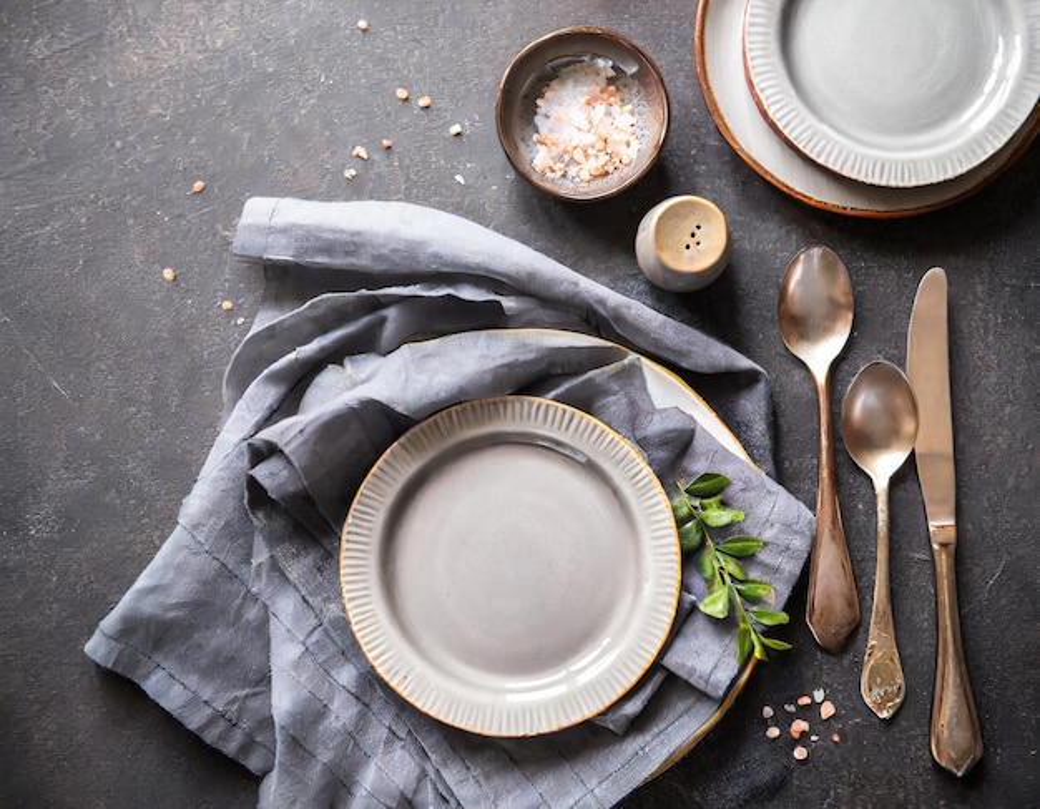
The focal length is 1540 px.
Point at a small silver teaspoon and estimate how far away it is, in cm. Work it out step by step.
Pixel: (881, 457)
Opposite edges: (881, 361), (884, 716)
Size in pixels = sqrt((884 - 881)^2 + (716 - 361)^2) = 355 px
Real size ≈ 17.2 cm
Distance = focal length * real size / size in pixels = 1540 * 17.2 / 355 = 74.6 cm
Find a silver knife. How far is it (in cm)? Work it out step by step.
Pixel: (942, 522)
Opposite edges: (927, 273), (957, 771)
Size in pixels = sqrt((957 - 927)^2 + (771 - 273)^2) = 499 px
Real size ≈ 24.2 cm
Distance = focal length * real size / size in pixels = 1540 * 24.2 / 499 = 74.7 cm
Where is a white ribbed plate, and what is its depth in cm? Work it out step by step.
Pixel: (510, 567)
Opposite edges: (351, 510), (670, 623)
Size in pixels = sqrt((670 - 351)^2 + (623 - 510)^2) = 338 px
Real size ≈ 15.8 cm
Distance = focal length * real size / size in pixels = 1540 * 15.8 / 338 = 72.0 cm
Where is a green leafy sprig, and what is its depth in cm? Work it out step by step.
Pixel: (726, 565)
Opposite edges: (691, 484), (766, 660)
Size in pixels = sqrt((766 - 691)^2 + (660 - 484)^2) = 191 px
Real size ≈ 8.8 cm
Distance = focal length * real size / size in pixels = 1540 * 8.8 / 191 = 71.0 cm
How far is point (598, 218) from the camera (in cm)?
75.8
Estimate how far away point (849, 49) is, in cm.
74.4
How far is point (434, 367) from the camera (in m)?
0.705
